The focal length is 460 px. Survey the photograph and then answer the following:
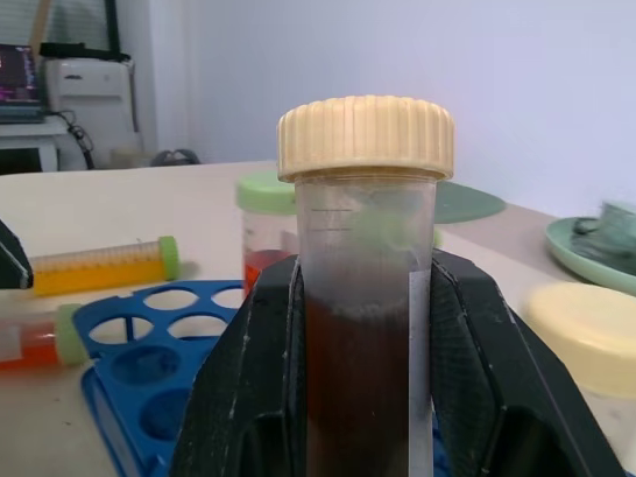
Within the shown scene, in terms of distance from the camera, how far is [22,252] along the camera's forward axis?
15.7 centimetres

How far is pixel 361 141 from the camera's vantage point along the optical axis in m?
0.070

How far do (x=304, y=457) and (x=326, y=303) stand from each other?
0.99 inches

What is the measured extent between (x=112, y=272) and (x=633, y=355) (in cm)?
32.9

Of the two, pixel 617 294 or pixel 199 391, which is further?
pixel 617 294

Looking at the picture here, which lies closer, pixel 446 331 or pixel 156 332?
pixel 446 331

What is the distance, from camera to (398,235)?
7.8cm

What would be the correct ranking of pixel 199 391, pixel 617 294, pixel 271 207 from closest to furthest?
pixel 199 391, pixel 617 294, pixel 271 207

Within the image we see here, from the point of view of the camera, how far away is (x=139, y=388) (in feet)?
0.586

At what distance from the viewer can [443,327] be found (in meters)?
0.080

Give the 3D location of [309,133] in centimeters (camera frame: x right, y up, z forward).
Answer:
(-0.1, 1.7, 7.4)

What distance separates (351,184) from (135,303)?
7.66 inches

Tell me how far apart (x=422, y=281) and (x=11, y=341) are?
0.242 meters

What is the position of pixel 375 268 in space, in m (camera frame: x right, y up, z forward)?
(0.010, -0.005, 0.078)

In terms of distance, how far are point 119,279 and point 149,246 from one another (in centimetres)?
3.4

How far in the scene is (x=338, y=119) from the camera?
0.071 meters

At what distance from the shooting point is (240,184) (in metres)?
0.202

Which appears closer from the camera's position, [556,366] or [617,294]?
[556,366]

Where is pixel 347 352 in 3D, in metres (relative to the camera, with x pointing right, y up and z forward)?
(0.005, -0.020, 0.080)

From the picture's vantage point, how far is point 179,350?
0.204m

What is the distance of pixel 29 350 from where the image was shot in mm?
241

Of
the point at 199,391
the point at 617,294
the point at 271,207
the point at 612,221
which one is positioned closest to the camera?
the point at 199,391

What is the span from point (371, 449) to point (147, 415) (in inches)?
4.54
